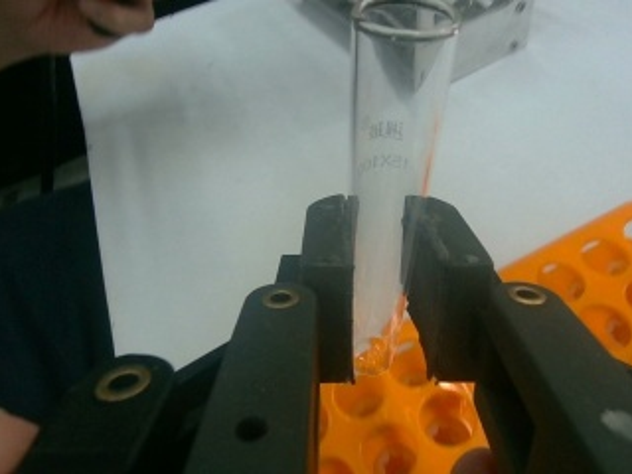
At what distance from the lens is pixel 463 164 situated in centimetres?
27.8

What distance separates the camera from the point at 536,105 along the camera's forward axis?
0.30 metres

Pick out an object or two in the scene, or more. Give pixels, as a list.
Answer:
- glass test tube (394, 149)

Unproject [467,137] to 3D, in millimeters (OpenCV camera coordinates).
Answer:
(106, -70, 294)

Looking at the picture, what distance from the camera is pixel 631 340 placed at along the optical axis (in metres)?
0.14

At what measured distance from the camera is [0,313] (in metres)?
0.35

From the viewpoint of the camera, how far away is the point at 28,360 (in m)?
0.33

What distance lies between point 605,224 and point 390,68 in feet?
0.51

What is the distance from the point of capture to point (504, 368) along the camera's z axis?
2.71 inches

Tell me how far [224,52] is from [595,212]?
14.63 inches

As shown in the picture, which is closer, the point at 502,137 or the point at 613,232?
the point at 613,232

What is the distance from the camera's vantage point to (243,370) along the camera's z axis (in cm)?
5.9

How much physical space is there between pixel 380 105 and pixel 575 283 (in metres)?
0.14

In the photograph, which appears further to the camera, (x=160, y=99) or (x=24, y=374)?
(x=160, y=99)

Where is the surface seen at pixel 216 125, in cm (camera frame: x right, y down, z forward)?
(-8.2, -9.3, 36.6)

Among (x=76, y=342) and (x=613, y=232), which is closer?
(x=613, y=232)

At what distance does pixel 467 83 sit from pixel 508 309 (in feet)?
1.00

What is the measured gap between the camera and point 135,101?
1.370ft
